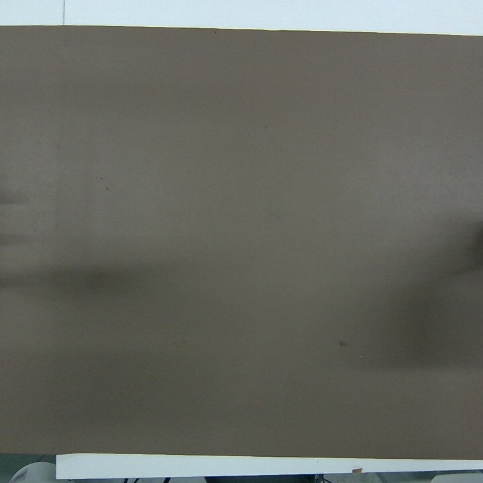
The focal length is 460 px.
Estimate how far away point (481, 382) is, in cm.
83.3
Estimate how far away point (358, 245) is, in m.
0.850
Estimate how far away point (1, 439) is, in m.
0.813
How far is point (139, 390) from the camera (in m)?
0.825
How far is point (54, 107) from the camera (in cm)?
87.3
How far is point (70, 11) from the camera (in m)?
0.887
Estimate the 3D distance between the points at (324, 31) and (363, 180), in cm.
29.9
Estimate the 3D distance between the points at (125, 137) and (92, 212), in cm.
15.8
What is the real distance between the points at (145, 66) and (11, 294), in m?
0.495
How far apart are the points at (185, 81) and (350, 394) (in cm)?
66.4
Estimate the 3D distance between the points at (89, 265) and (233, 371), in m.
0.331
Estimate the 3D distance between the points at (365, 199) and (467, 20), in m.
0.410
